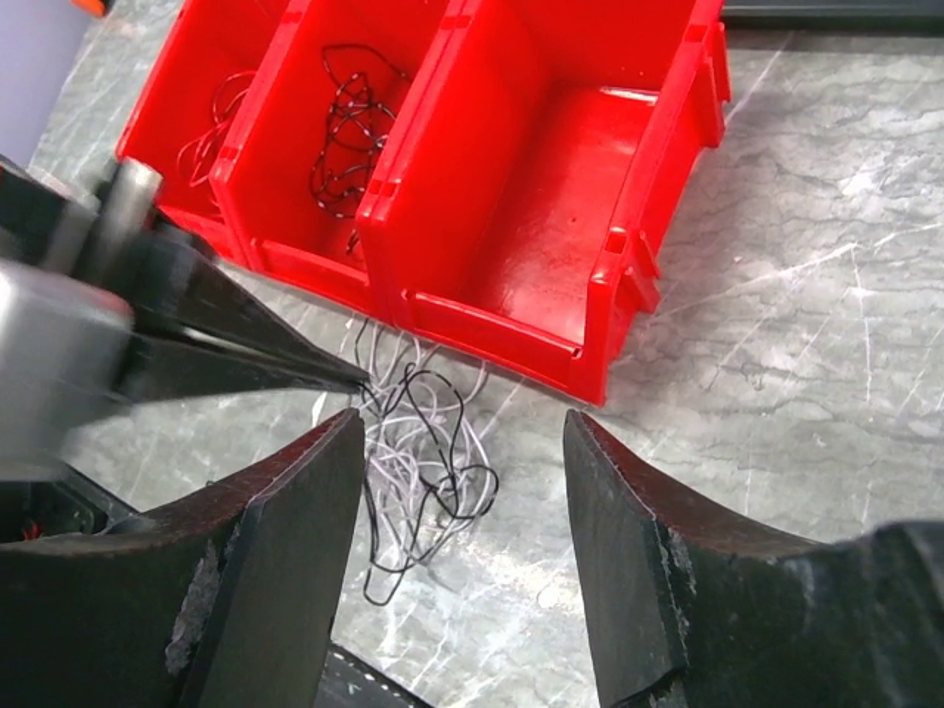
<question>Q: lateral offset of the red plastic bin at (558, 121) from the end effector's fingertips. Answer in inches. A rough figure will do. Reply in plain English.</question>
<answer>To be in line with the red plastic bin at (558, 121), the fingertips should slide 2 inches to the right.</answer>
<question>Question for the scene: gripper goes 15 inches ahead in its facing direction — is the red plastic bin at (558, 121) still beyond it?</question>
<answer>no</answer>
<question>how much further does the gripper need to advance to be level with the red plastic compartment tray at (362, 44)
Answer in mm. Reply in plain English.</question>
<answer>The red plastic compartment tray at (362, 44) lies ahead of the gripper tips, along the gripper axis, by 295 millimetres.</answer>
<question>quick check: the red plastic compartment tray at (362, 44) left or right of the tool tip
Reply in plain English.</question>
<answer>The side of the gripper that the red plastic compartment tray at (362, 44) is on is the left.</answer>
